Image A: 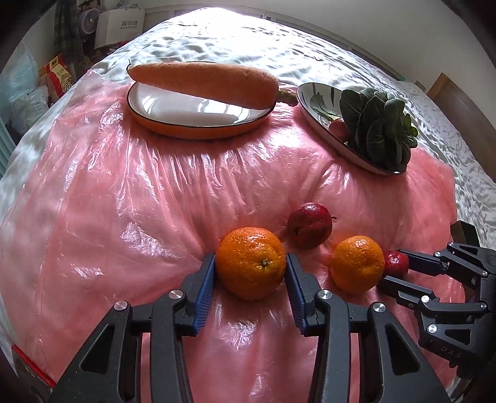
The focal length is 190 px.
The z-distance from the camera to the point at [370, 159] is 7in.
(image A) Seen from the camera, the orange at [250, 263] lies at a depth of 4in.
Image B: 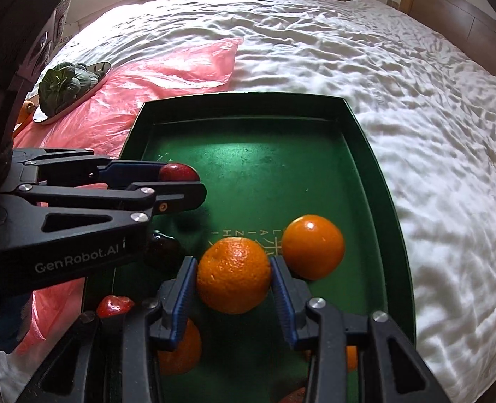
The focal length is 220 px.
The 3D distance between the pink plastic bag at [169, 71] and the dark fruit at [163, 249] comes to 10in.
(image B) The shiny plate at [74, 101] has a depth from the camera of 10in.
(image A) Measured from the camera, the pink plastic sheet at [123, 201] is 4in away.
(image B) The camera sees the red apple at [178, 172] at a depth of 6in.
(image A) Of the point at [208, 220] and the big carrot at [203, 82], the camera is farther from the big carrot at [203, 82].
